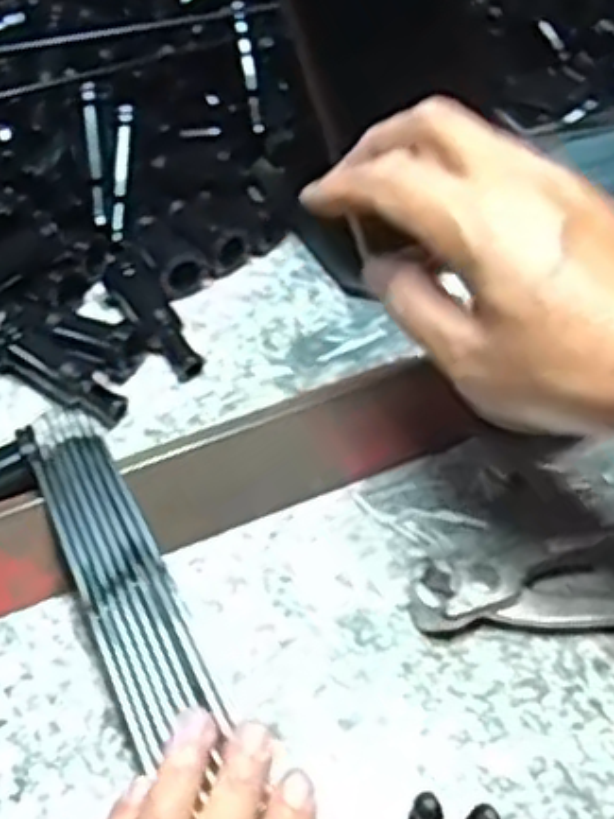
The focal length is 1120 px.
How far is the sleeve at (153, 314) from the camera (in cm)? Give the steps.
Edge pixels: (110, 251), (198, 374)
Actual size ≈ 6.8 cm
Size in the image = √((198 - 110)² + (374 - 251)²) = 151 px
Depth = focal length · actual size / size in the image = 1120 · 6.8 / 151 = 50.4 cm
